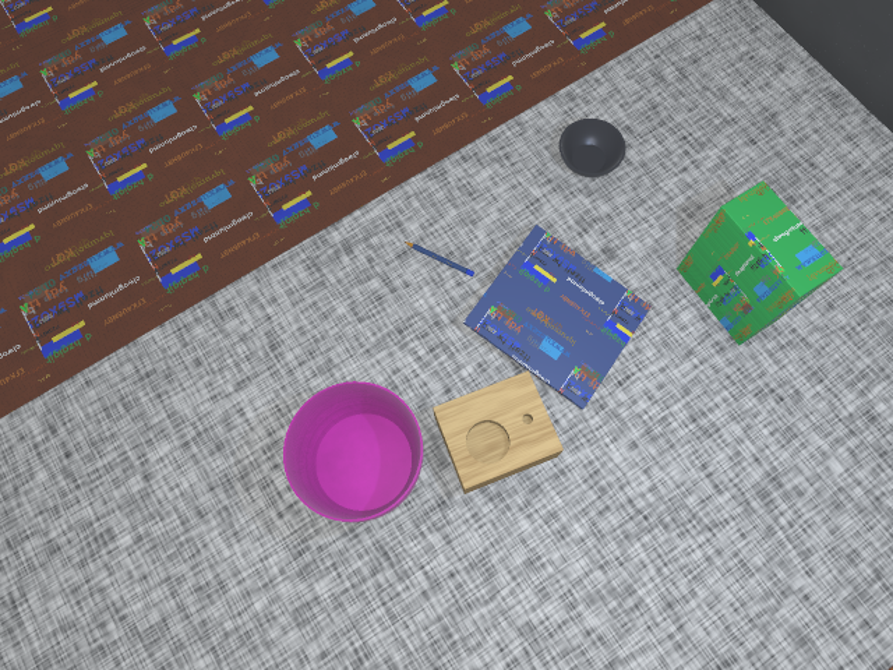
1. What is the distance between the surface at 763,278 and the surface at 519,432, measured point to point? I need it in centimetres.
31
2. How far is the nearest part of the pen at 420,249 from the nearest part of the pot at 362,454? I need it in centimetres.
20
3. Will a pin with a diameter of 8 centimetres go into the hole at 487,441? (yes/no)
no
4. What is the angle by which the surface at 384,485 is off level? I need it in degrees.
0
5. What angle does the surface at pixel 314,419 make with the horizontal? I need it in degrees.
80
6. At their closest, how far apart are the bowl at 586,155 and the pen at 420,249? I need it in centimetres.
19
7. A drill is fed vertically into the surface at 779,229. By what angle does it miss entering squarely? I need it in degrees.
0
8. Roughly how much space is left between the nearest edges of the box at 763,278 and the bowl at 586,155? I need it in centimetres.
15
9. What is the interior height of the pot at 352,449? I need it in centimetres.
9
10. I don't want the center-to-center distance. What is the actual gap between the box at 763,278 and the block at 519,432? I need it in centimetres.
25
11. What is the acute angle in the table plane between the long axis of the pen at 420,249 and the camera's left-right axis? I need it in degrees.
28
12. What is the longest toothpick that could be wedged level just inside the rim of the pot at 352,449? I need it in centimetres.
15
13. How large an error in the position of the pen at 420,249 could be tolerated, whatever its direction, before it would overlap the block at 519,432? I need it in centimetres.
15
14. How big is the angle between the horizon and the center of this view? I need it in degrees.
71
